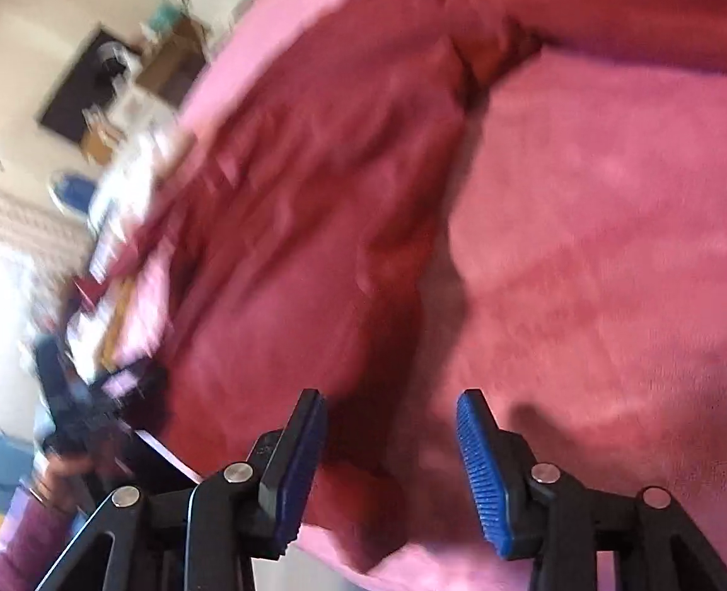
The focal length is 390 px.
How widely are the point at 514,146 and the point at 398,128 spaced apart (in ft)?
0.19

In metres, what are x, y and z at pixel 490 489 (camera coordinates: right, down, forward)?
(0.028, 0.044, 0.077)

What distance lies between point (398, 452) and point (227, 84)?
0.51 metres

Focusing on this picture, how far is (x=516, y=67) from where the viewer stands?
16.6cm

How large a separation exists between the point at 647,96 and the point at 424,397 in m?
0.16

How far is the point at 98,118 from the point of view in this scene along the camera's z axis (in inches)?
58.28

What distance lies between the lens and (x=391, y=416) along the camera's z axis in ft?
0.50

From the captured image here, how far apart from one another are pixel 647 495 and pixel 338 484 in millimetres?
100

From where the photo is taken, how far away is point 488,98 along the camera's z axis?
0.568 ft

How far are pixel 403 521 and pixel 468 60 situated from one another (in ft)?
0.72

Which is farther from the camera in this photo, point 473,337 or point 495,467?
point 473,337

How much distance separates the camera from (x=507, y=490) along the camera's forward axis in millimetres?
70

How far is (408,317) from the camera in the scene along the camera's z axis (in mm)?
155

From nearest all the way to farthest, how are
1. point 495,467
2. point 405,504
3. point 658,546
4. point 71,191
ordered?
1. point 658,546
2. point 495,467
3. point 405,504
4. point 71,191

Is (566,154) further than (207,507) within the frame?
Yes

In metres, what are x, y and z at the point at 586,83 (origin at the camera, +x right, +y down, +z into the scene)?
(0.100, -0.098, 0.138)

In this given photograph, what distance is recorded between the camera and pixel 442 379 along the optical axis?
0.477 feet

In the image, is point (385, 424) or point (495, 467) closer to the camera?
point (495, 467)

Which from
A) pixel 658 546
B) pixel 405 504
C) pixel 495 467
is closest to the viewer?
pixel 658 546

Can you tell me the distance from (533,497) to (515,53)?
7.77 inches

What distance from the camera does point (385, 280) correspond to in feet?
0.51

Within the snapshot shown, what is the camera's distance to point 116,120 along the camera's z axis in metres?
1.52

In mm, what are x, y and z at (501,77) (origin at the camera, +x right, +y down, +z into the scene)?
(69, -114, 170)
